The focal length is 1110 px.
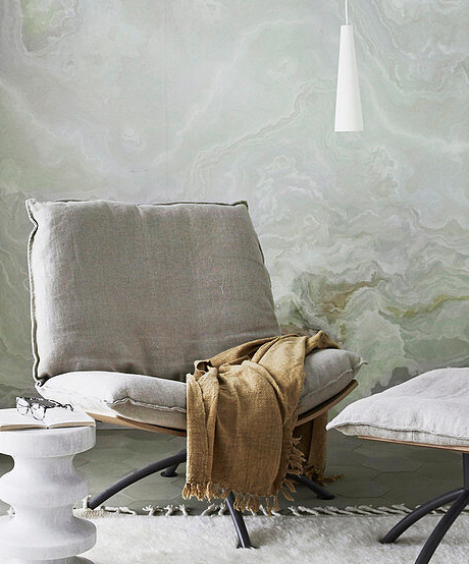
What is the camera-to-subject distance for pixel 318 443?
11.6ft

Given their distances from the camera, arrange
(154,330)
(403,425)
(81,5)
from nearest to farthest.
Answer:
(403,425)
(154,330)
(81,5)

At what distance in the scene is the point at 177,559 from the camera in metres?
2.98

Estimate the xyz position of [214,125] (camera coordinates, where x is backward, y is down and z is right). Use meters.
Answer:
(-4.23, -0.60, -0.08)

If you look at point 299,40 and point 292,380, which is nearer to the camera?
point 292,380

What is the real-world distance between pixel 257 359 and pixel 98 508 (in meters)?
0.67

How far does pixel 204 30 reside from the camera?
4.19 metres

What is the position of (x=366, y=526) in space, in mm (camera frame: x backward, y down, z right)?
(-3257, 712, 382)

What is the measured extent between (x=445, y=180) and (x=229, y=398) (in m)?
1.70

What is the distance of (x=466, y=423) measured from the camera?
2789 mm

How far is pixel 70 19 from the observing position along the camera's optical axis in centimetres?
415

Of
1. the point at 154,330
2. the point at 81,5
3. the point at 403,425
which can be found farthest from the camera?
the point at 81,5

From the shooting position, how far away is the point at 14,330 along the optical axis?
14.0 feet

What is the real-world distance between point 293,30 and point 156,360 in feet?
4.90

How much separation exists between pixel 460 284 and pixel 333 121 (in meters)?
0.80

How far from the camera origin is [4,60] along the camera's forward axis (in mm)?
4148

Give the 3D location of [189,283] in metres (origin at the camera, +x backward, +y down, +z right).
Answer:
(-3.59, 0.00, -0.15)

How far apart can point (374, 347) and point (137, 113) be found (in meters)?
1.29

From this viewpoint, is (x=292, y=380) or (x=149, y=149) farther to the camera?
(x=149, y=149)

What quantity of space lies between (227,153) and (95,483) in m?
1.37

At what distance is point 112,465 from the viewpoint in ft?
12.6

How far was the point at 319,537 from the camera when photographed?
3156 millimetres

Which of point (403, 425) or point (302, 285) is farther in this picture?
point (302, 285)
